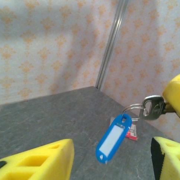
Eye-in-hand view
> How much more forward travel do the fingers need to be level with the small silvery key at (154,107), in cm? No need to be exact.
5 cm
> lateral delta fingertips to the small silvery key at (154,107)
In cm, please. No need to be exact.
right 4 cm
